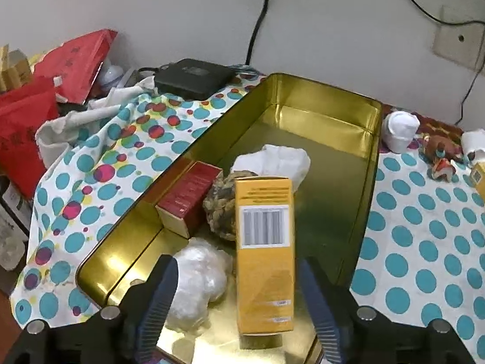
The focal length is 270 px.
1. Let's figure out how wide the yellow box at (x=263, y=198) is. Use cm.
Around 2.9 cm across.
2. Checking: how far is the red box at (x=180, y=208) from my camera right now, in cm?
20.3 cm.
